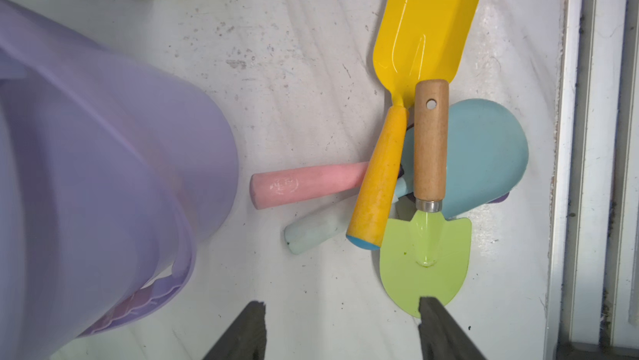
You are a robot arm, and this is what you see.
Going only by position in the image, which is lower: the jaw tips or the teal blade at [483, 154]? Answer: In the image, the jaw tips appear lower than the teal blade at [483, 154].
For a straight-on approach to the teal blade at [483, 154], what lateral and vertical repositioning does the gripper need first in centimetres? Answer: 11.0 centimetres to the right and 0.7 centimetres up, then it's aligned.
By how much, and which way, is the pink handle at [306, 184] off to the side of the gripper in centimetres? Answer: Roughly 1.9 centimetres to the left.
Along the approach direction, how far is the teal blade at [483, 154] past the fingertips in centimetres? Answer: 11.0 centimetres more.
